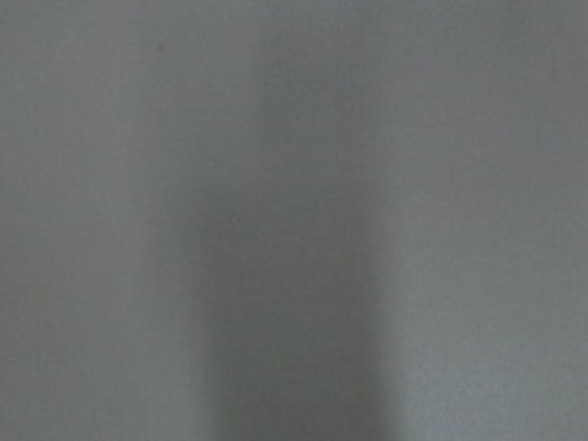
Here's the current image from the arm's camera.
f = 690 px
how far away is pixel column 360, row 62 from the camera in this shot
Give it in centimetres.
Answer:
Roughly 34.6 centimetres from the viewpoint.
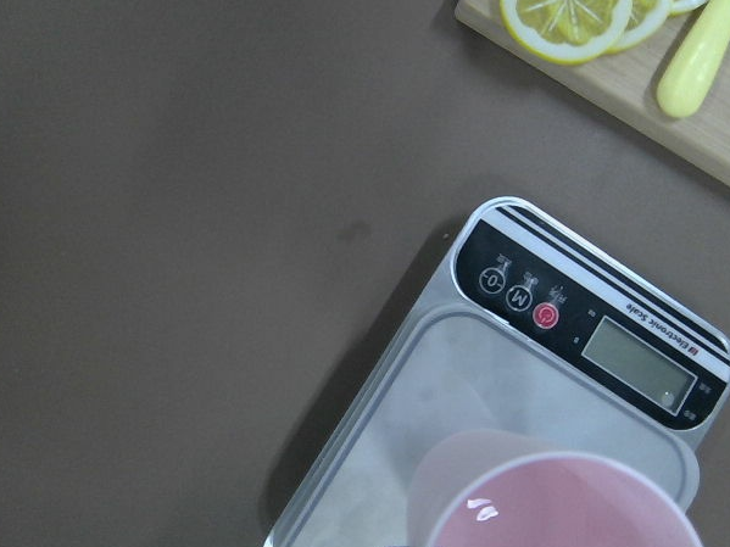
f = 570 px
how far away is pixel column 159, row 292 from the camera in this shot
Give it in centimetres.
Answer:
Roughly 26.0 centimetres from the viewpoint.
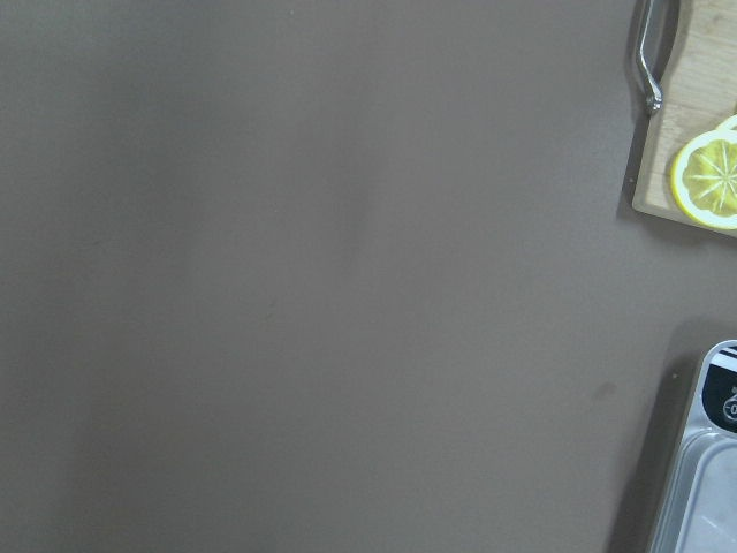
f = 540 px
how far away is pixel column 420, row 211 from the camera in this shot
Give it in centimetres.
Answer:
Roughly 32.9 centimetres from the viewpoint.
